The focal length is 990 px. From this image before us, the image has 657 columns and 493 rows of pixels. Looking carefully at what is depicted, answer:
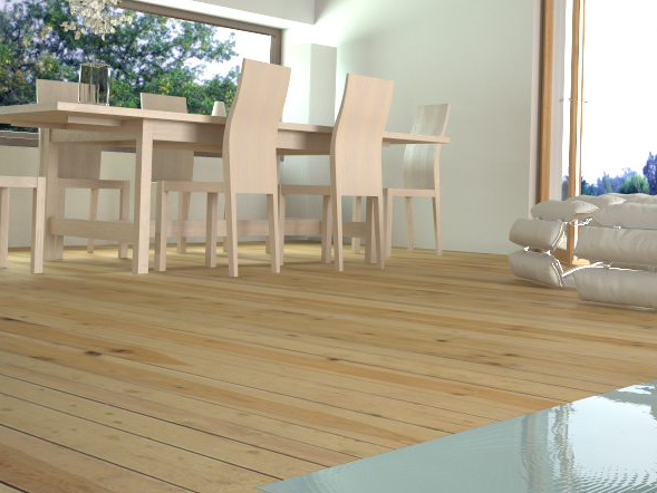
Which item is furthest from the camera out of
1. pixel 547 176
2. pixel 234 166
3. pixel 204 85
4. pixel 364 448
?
pixel 204 85

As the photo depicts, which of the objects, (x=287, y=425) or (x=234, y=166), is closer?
(x=287, y=425)

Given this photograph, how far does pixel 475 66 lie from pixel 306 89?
1.39 m

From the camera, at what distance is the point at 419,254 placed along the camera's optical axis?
21.7 ft

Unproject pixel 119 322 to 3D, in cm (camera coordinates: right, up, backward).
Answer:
(-62, -22, -304)

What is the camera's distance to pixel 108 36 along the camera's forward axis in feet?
24.1

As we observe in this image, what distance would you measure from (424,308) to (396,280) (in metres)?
1.10

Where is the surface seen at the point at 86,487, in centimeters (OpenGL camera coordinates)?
(-32, -32, -140)

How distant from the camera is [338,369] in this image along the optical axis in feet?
7.55

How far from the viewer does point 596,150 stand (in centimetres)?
2407

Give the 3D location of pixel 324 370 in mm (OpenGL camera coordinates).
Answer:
(-8, -281, -2288)

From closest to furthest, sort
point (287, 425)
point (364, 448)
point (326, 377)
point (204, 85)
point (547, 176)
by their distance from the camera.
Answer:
point (364, 448)
point (287, 425)
point (326, 377)
point (547, 176)
point (204, 85)

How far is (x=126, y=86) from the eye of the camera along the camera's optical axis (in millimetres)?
7473

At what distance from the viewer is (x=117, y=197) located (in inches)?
275

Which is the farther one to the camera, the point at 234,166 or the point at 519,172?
the point at 519,172

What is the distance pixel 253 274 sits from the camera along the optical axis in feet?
15.7

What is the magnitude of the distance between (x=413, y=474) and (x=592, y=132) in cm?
2364

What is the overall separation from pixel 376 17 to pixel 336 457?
21.3 ft

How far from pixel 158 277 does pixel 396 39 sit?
12.0 ft

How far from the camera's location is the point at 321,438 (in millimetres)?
1667

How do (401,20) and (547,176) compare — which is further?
(401,20)

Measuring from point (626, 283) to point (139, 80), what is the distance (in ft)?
16.1

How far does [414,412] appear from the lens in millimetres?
1871
